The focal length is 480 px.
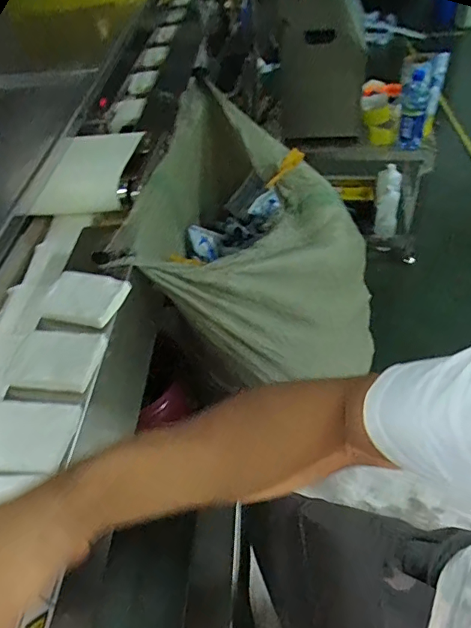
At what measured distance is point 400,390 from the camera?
36.2cm

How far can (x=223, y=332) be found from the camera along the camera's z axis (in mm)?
807

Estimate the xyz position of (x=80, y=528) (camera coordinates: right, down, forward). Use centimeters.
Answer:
(-10.2, 14.1, 31.4)

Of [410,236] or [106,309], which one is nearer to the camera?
[106,309]

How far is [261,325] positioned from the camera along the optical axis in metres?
0.85

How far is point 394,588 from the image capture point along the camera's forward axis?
21.00 inches

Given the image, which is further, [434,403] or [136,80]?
[136,80]

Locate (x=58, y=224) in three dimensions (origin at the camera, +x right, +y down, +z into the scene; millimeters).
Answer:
(-287, -145, 773)

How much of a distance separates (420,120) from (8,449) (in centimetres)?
124.4

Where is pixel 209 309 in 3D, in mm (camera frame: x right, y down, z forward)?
(-40, -7, 756)

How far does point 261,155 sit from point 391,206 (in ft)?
2.42

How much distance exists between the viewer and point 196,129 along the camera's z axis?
100.5 cm

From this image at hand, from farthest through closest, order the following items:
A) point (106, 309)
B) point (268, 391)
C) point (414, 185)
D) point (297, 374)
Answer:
1. point (414, 185)
2. point (297, 374)
3. point (106, 309)
4. point (268, 391)

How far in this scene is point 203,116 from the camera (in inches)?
41.35

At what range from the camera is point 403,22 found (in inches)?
70.21

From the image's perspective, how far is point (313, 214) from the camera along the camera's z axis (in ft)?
3.37

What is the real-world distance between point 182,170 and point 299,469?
2.506ft

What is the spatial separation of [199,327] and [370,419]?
0.45 metres

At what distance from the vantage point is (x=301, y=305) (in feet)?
2.98

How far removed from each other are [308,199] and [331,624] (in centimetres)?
76.2

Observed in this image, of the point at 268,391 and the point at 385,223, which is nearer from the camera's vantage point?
the point at 268,391

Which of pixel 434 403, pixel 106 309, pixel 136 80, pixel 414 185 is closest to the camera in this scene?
pixel 434 403

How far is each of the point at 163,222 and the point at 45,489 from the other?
23.47 inches
